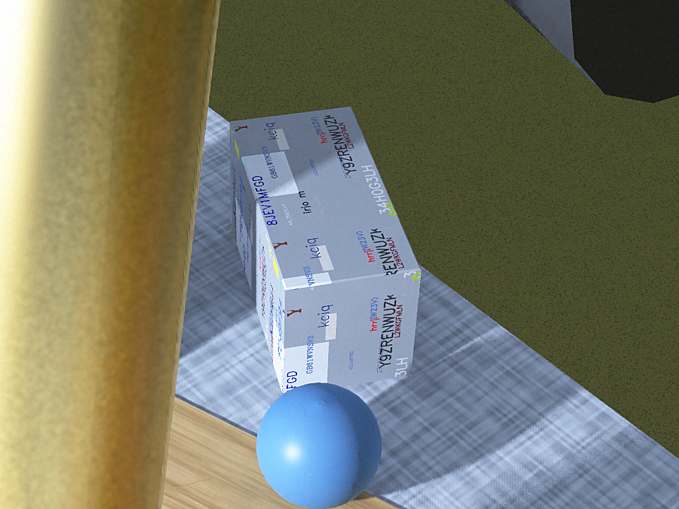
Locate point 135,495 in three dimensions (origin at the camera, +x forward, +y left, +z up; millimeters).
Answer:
(410, 56, -66)

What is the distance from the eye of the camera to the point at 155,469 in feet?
1.359

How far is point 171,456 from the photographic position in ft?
2.326

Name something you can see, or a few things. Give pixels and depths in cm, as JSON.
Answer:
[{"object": "ball", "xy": [319, 445], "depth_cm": 65.2}]

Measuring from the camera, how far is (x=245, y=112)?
2.025m

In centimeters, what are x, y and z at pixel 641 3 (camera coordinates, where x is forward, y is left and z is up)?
(34.2, -6.9, 5.7)

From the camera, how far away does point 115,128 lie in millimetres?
325

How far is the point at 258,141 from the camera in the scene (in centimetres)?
77.2

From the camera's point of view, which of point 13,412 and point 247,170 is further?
point 247,170

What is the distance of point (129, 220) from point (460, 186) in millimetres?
1596

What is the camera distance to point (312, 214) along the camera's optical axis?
731 mm

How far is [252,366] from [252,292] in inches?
1.96

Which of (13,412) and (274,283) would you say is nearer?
(13,412)

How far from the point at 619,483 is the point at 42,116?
455 mm

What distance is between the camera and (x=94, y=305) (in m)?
0.355

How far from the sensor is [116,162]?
0.331 metres

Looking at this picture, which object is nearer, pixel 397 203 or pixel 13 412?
pixel 13 412

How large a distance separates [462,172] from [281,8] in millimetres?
445
